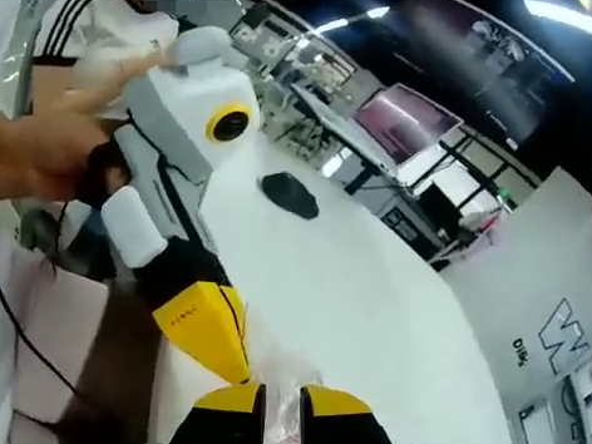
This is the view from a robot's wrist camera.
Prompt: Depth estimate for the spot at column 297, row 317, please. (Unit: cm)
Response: ~24.0 cm.

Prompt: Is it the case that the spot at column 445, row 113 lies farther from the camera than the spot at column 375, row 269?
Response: Yes.

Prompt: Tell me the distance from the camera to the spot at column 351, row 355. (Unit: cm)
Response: ~25.3 cm.

